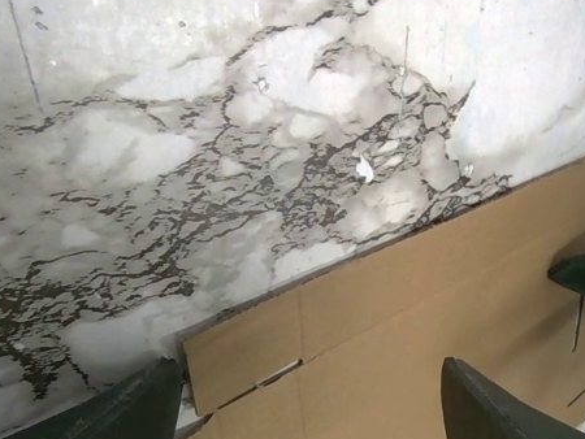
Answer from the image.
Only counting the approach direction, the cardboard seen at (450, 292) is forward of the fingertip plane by 0.067 m.
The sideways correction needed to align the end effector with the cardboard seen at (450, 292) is 0.054 m to the right.
